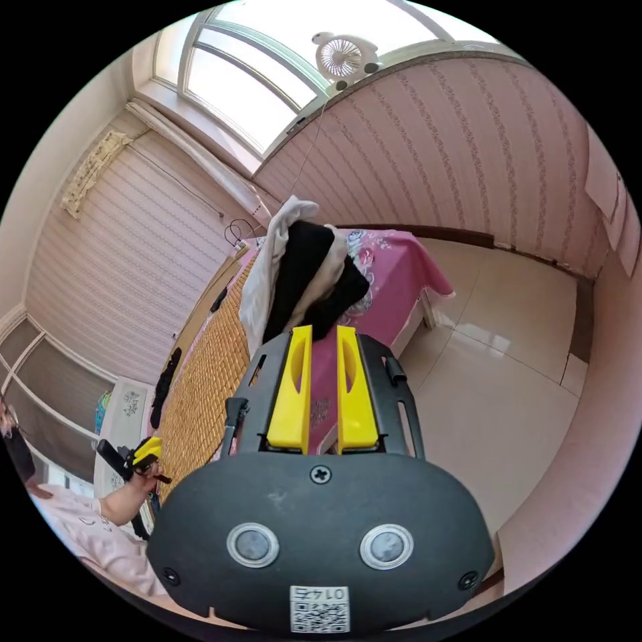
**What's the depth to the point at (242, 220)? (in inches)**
Roughly 66.5 inches from the viewpoint.

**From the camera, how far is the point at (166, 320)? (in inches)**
Estimated at 62.7 inches.

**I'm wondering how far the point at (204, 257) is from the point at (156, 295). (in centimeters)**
Best guess: 65.0 centimeters.

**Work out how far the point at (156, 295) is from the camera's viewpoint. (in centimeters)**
Close to 146.7 centimeters.

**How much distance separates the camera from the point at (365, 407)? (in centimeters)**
Looks like 6.8 centimeters.

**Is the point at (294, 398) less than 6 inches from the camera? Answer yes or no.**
Yes

